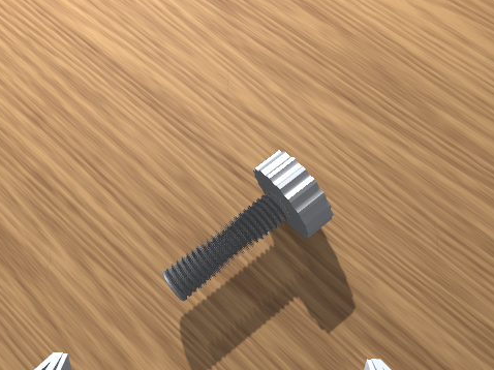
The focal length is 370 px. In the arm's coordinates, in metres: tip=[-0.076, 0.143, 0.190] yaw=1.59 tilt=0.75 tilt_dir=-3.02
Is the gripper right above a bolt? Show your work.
Bolt: at (255, 222)
Spot straight below the gripper: (238, 329)
Error right in the image ~ 0.010 m
Error up in the image ~ 0.056 m
Image right, in the arm's axes = (cos(yaw), sin(yaw)) = (cos(1.59), sin(1.59)) = (-0.019, 1.000)
Image up, in the arm's axes = (-sin(yaw), cos(yaw)) = (-1.000, -0.019)
Move = error right * image right + error up * image up = 0.010 * (-0.019, 1.000) + 0.056 * (-1.000, -0.019) = (-0.056, 0.009) m
Goal = tip + move = (-0.076, 0.143) + (-0.056, 0.009) = (-0.132, 0.152) m
Distance to move = sqrt((-0.056)**2 + 0.009**2) = 0.057 m
Lined up (within 0.02 m)? 0.057 >= 0.02, so no
